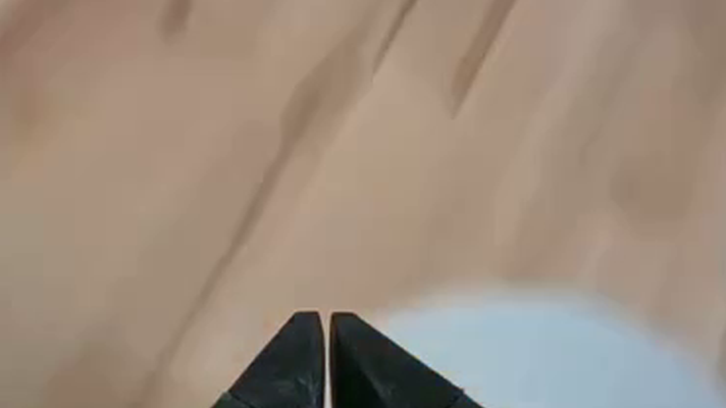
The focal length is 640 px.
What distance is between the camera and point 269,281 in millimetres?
242

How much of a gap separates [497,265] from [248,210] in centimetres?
11.4

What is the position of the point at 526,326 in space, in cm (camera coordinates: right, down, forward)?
(7.0, 5.4, 28.7)

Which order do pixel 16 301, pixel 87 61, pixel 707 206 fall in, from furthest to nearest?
1. pixel 707 206
2. pixel 87 61
3. pixel 16 301

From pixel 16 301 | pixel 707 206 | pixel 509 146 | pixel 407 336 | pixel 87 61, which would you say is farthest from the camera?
pixel 707 206

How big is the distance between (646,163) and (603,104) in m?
0.037

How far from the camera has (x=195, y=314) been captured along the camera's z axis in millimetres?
230

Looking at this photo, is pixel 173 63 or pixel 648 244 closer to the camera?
pixel 173 63

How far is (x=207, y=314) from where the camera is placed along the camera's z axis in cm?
23.3

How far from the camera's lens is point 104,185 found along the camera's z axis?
0.224 m

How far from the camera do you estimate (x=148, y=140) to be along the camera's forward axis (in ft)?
0.767

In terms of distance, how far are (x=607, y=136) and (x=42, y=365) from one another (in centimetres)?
27.8

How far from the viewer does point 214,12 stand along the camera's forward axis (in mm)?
257

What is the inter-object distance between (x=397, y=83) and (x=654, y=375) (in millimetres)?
182

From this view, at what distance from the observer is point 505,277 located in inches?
11.37

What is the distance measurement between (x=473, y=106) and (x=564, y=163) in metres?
0.053

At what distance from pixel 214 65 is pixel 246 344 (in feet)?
0.363

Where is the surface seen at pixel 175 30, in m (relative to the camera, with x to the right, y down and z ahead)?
(-0.075, -0.069, 0.248)

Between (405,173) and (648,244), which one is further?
(648,244)

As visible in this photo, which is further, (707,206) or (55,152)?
(707,206)

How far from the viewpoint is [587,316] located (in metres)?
0.303

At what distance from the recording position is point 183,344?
22.7 centimetres

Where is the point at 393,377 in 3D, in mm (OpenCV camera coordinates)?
(3, 22, 80)
